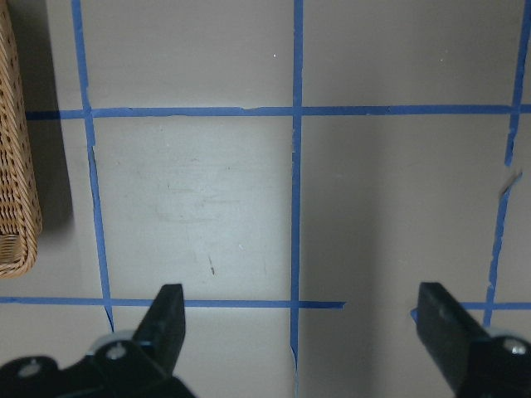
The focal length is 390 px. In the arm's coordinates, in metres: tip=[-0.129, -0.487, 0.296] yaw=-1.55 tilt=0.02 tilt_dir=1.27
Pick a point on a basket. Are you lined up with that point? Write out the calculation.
Basket: pixel (21, 219)
Spot straight below the gripper: (292, 179)
Error right in the image ~ -0.287 m
Error up in the image ~ -0.030 m
Image right, in the arm's axes = (cos(yaw), sin(yaw)) = (cos(-1.55), sin(-1.55)) = (0.021, -1.000)
Image up, in the arm's axes = (-sin(yaw), cos(yaw)) = (1.000, 0.021)
Move = error right * image right + error up * image up = -0.287 * (0.021, -1.000) + (-0.030) * (1.000, 0.021) = (-0.036, 0.286) m
New position = tip + move = (-0.129, -0.487) + (-0.036, 0.286) = (-0.165, -0.201) m
Distance to move = sqrt((-0.036)**2 + 0.286**2) = 0.288 m
Lined up (within 0.02 m)? 0.288 >= 0.02, so no
